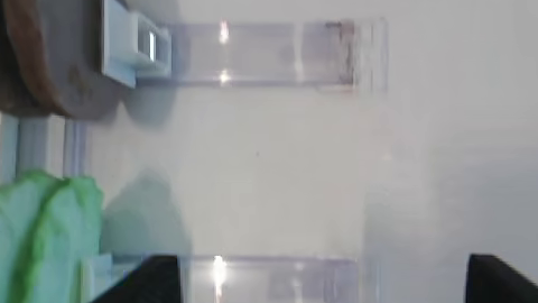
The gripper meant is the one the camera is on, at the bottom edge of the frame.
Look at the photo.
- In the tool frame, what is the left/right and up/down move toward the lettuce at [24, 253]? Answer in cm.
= left 11.3, down 3.5
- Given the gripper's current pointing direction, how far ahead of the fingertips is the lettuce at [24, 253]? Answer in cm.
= 8.1
